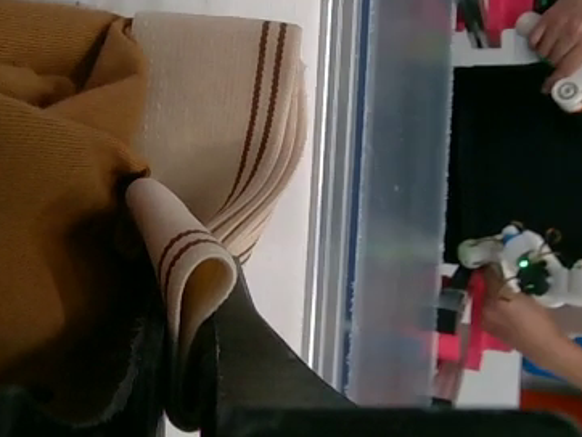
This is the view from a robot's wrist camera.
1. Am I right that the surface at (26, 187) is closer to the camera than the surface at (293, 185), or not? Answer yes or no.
yes
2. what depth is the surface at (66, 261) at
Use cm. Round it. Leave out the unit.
10
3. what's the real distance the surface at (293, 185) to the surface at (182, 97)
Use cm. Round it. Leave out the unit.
14
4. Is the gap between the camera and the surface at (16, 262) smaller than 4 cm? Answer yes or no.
no
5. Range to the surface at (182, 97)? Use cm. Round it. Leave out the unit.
13
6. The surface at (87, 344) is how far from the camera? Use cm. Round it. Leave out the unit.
9
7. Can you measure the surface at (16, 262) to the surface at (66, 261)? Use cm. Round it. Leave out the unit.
1
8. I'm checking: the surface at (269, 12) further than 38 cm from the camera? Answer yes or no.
no
